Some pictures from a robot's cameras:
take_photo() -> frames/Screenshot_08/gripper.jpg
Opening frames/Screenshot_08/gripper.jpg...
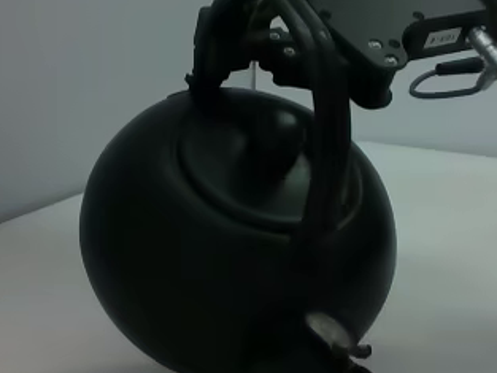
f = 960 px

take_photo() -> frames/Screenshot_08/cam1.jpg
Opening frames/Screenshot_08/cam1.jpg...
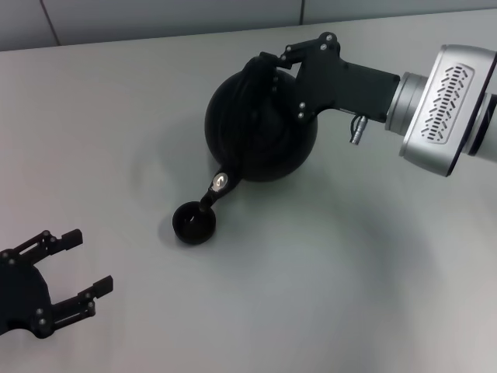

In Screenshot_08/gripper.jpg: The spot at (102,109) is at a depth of 0.759 m.
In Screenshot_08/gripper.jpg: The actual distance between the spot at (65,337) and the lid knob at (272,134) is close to 0.208 m.
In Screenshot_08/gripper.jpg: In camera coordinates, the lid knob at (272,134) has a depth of 0.339 m.
